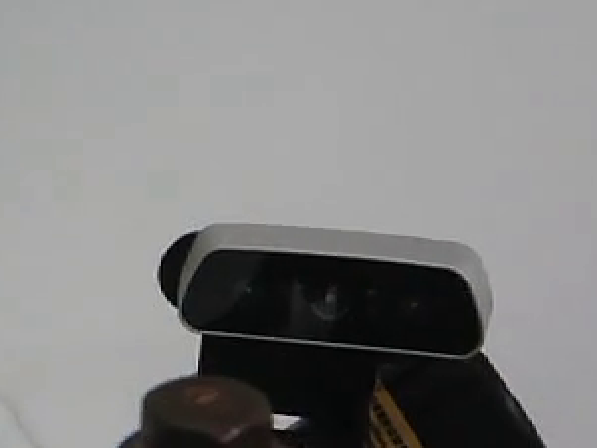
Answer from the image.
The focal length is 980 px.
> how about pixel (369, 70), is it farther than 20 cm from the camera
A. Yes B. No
A.
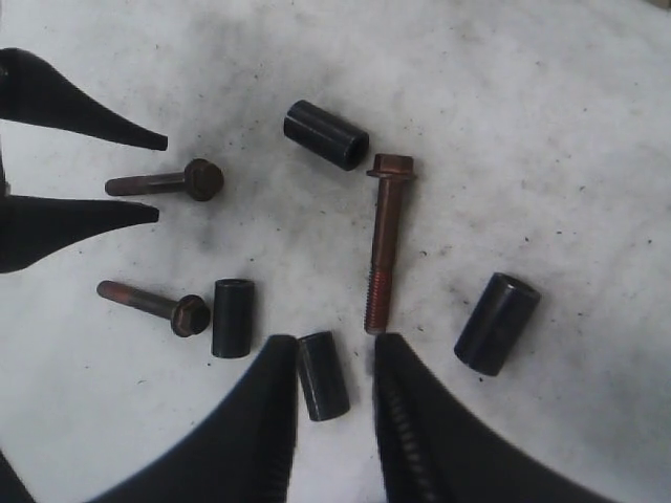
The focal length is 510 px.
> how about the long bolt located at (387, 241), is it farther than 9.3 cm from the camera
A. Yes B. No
A.
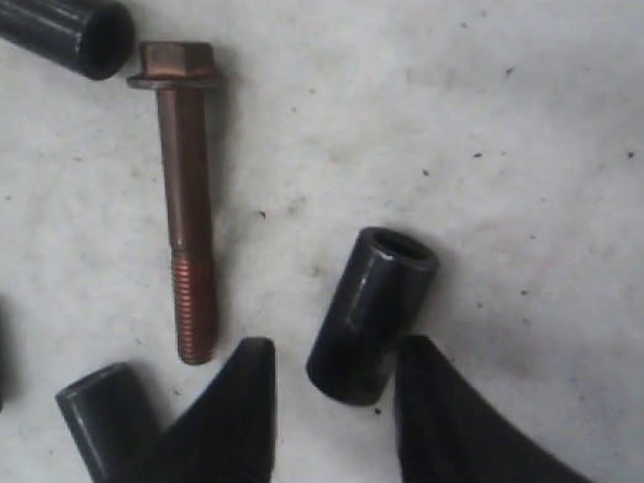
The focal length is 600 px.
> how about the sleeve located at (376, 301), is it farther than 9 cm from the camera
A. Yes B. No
A.
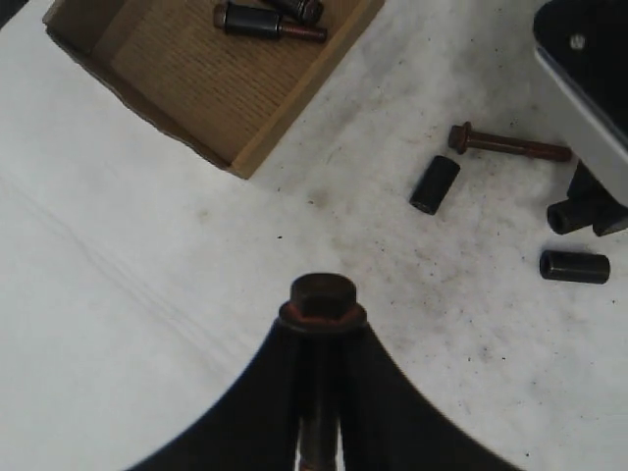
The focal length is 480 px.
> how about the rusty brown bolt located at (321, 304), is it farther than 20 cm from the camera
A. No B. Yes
A.
